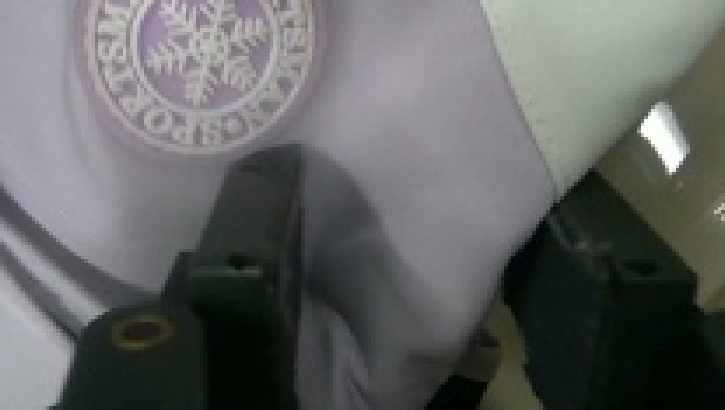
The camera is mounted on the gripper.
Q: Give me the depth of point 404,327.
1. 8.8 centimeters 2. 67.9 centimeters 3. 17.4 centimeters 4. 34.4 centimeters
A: 1
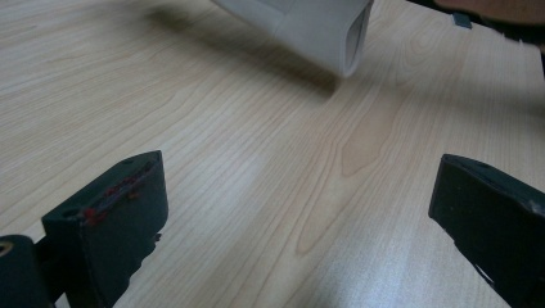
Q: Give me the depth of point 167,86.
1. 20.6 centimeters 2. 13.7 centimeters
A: 1
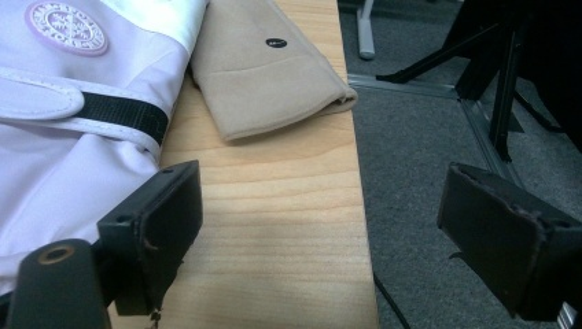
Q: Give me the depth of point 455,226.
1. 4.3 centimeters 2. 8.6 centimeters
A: 2
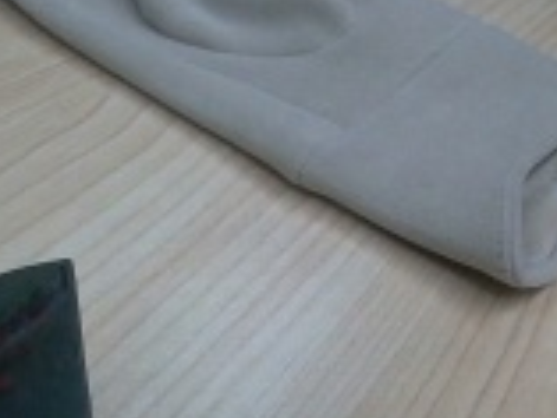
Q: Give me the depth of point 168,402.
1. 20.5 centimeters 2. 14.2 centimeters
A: 2
